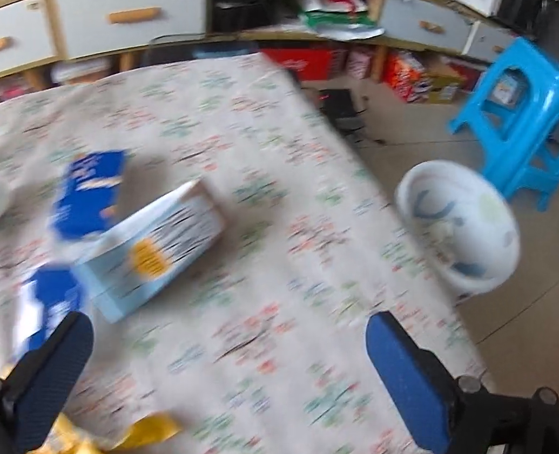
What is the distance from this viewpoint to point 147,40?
699 mm

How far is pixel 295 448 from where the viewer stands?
192 millimetres

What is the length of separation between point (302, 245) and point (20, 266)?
255mm

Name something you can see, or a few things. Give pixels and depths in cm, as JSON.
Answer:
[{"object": "floral tablecloth", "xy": [241, 262], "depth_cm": 27.3}, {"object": "dark blue packet", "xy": [92, 194], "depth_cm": 25.5}, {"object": "light blue carton", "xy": [154, 251], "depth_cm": 22.3}, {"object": "blue-and-white wrapper", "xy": [46, 310], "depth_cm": 19.6}]

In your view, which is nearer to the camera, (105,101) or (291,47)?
(105,101)

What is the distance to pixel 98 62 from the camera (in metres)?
0.724

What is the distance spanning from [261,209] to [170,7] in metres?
0.666

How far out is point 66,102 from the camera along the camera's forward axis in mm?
352

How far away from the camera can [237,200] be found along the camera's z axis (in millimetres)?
309

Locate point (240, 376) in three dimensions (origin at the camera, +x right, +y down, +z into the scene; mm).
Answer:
(-25, 106, 218)

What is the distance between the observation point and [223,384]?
0.697ft

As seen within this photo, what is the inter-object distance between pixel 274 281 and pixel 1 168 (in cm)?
32.5

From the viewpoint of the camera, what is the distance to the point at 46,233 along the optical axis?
25.0 cm

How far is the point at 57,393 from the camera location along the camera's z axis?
71 millimetres

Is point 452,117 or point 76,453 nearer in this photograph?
point 76,453

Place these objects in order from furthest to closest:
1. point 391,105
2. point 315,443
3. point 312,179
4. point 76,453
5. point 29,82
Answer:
point 391,105 > point 29,82 > point 312,179 > point 315,443 > point 76,453

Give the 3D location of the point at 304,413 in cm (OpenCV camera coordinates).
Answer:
(2.2, 13.1, 20.8)

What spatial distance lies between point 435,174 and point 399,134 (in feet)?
2.028
